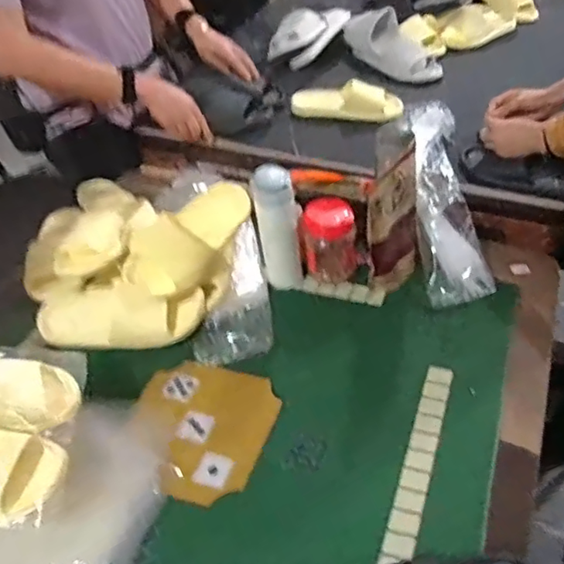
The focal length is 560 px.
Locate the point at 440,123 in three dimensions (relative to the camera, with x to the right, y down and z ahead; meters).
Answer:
(0.338, -0.333, 1.147)

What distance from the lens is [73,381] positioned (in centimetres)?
81.5

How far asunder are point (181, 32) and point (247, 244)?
59.4cm

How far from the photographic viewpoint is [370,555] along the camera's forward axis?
0.675 m

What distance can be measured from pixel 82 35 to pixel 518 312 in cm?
97.1

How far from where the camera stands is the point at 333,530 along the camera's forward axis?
71.7cm

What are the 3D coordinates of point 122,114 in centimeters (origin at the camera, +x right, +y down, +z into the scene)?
(-32.6, -35.5, 129.6)

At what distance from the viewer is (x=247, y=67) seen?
132.5 centimetres

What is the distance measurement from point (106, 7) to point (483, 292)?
92.1cm

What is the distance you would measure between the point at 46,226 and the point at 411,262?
0.720 m

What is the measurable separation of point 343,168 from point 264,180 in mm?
211

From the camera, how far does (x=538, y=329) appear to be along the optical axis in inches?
36.42

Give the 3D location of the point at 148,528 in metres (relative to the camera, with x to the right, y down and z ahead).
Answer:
(-0.163, 0.316, 0.740)

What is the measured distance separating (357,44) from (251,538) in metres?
1.255

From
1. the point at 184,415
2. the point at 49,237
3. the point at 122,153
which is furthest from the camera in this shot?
the point at 122,153

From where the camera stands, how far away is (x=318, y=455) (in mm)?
799

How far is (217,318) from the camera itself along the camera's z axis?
0.987m

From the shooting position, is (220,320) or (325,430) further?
(220,320)

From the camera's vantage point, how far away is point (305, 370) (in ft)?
2.957

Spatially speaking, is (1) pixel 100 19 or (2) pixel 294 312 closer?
(2) pixel 294 312

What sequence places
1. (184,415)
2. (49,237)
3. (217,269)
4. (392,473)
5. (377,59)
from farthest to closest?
(377,59), (49,237), (217,269), (184,415), (392,473)

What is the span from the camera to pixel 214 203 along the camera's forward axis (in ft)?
3.368
